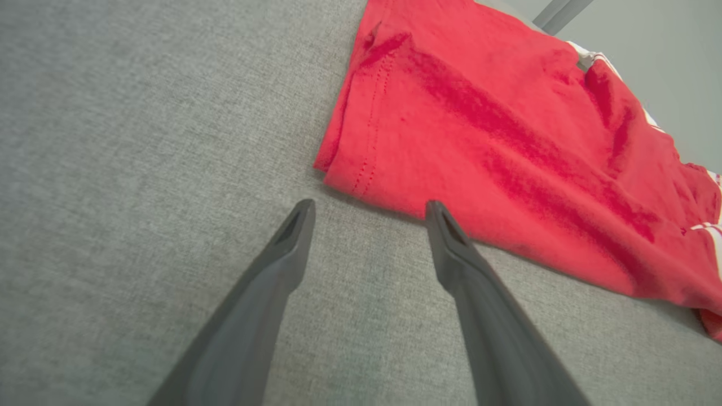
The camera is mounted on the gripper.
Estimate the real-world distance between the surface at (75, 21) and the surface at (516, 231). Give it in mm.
222 millimetres.
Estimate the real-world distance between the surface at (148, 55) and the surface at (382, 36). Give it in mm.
111 millimetres.
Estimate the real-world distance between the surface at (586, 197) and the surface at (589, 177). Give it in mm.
16 millimetres.
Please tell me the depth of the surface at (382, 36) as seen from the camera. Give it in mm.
149 millimetres.
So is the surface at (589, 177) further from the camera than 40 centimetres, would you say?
No.
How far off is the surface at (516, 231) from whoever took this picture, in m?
0.143 metres.
